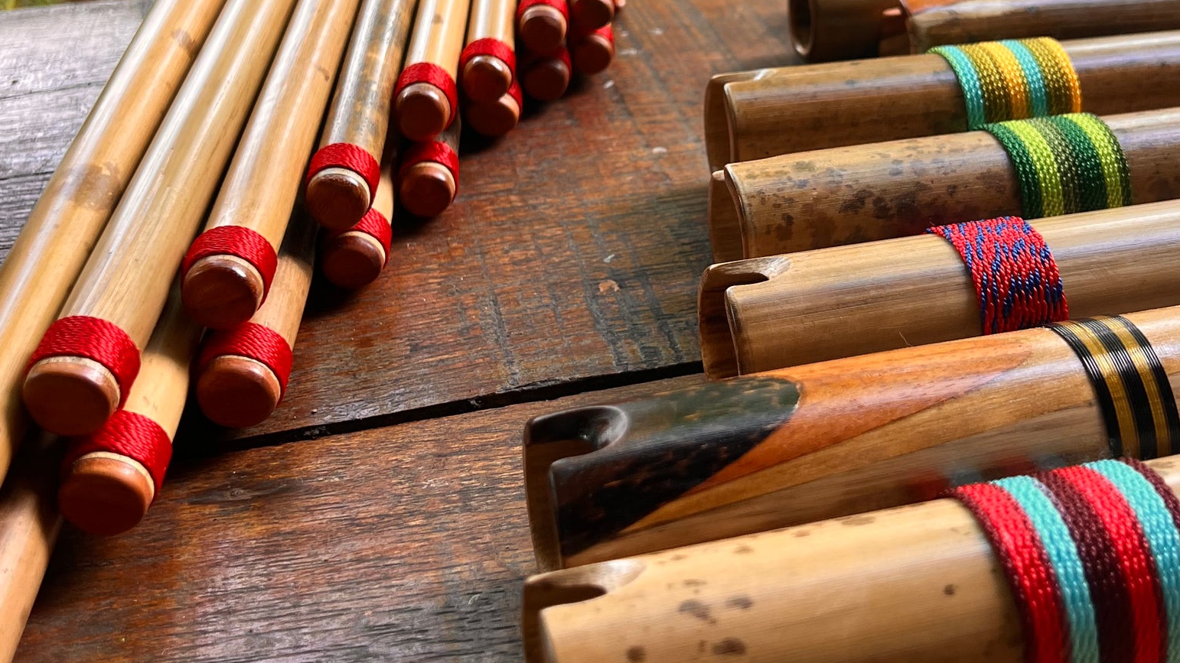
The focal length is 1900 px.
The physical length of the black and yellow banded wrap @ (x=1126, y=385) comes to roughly 0.9 inches.
